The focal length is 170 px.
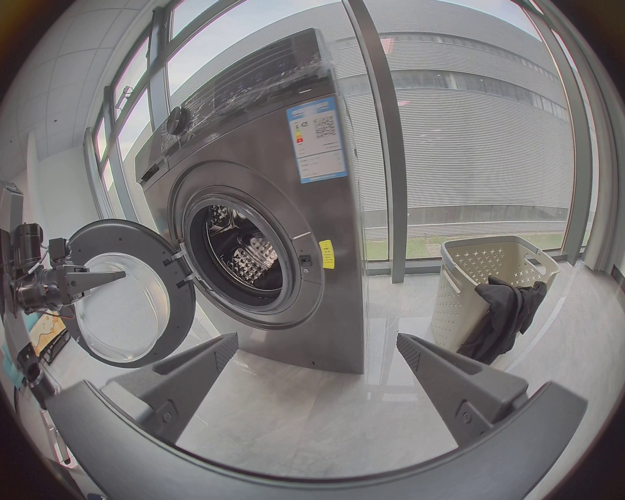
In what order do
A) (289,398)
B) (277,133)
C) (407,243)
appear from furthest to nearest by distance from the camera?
(407,243) > (289,398) > (277,133)

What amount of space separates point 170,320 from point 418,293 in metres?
1.034

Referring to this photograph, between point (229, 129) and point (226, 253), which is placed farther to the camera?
point (226, 253)

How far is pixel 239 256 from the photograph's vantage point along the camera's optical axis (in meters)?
0.704

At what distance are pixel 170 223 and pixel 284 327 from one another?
17.16 inches

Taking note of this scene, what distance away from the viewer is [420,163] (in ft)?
2.273

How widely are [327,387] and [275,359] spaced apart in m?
0.225

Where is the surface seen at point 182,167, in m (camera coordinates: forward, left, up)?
(0.282, 0.276, 0.175)

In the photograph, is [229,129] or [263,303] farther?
[263,303]

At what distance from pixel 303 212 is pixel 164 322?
53.7 cm

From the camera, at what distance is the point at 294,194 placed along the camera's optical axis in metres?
0.253

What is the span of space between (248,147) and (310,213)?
0.479ft

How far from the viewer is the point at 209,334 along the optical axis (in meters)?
0.760

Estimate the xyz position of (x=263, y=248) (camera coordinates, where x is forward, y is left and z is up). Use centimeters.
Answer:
(74.1, 21.8, 0.3)

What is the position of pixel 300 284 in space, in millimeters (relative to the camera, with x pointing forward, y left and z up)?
(349, 24, -74)

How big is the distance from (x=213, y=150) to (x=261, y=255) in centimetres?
53.8

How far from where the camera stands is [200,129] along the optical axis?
227 millimetres

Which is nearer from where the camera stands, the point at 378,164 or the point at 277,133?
the point at 277,133

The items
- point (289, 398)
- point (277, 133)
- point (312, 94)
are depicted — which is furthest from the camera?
point (289, 398)

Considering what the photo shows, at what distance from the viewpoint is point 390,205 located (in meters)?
0.719

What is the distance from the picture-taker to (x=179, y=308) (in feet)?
1.369

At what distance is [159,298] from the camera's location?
14.68 inches

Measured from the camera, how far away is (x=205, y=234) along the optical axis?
0.458 meters
